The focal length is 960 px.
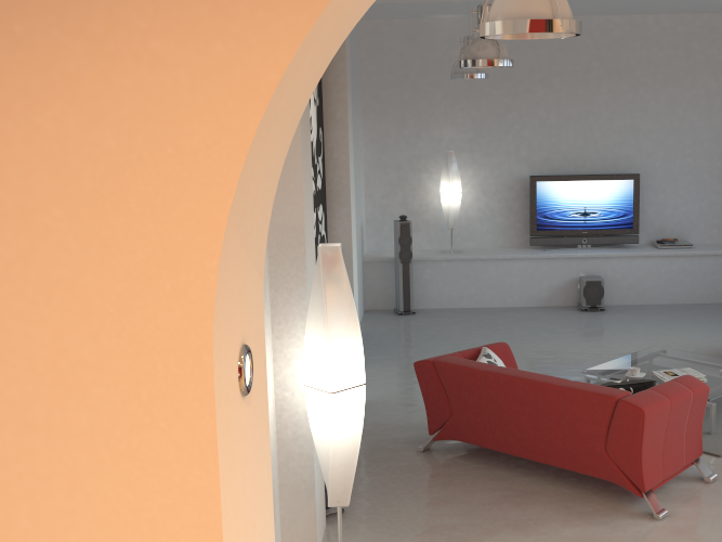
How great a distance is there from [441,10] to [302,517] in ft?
22.7

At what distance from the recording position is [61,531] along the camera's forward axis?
176 centimetres

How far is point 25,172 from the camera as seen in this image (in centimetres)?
165

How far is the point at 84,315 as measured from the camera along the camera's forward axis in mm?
1689

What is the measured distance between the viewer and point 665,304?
37.7 feet

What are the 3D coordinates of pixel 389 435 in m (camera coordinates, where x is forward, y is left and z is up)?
(7.29, -0.22, -1.24)

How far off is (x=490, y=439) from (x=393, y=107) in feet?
20.9

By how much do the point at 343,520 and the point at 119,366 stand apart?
4354 mm

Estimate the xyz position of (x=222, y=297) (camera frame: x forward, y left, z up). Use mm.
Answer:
(1728, 244, -47)

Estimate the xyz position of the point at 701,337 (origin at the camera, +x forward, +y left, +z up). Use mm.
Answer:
(9826, -3568, -699)

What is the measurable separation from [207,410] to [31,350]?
317mm

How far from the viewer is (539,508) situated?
5.86 metres

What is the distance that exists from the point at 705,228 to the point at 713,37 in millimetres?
2365

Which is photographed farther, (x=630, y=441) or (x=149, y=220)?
(x=630, y=441)

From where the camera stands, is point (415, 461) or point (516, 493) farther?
point (415, 461)

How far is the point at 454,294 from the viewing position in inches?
460

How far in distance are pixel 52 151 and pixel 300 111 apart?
566mm

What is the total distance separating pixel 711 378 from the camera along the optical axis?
7378 mm

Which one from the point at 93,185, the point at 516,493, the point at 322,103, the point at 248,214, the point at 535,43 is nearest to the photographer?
the point at 93,185

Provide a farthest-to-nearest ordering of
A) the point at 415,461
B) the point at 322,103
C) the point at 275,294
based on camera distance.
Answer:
the point at 322,103 → the point at 415,461 → the point at 275,294

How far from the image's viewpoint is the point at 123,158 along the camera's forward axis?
164 centimetres

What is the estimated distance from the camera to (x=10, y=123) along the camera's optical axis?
1.64 meters
